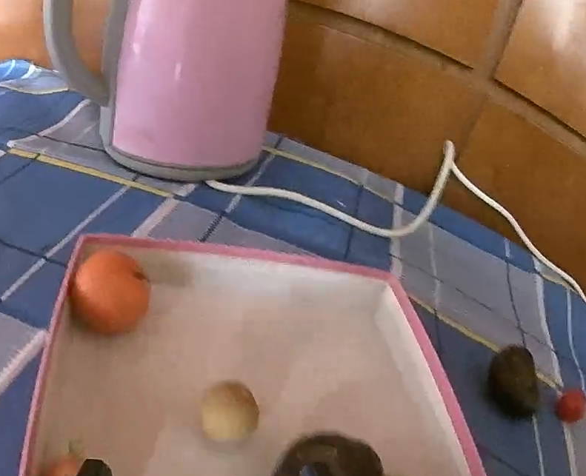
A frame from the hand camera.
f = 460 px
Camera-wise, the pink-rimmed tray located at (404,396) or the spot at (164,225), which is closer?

The pink-rimmed tray located at (404,396)

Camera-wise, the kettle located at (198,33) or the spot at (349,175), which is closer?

The kettle located at (198,33)

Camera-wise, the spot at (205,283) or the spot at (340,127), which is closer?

The spot at (205,283)

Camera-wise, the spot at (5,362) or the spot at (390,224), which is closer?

The spot at (5,362)

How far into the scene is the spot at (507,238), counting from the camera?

19.8 inches

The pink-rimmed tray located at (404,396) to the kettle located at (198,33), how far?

11.1 inches

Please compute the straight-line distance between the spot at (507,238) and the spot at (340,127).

9.1 inches

